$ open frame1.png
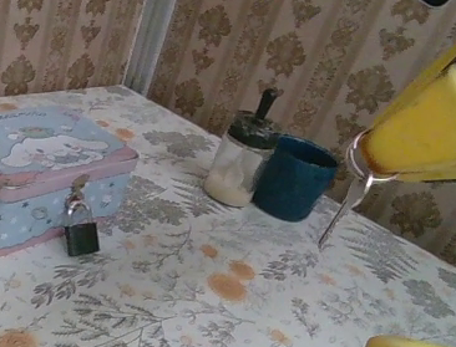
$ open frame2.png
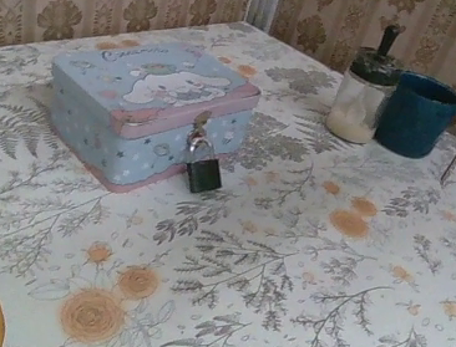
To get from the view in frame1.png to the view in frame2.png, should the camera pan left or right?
left

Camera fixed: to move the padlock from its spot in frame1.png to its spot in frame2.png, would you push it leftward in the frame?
no

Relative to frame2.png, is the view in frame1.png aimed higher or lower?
higher

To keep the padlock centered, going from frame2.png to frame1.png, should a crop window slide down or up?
down

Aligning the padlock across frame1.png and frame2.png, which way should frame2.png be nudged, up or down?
down

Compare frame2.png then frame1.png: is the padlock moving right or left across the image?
left

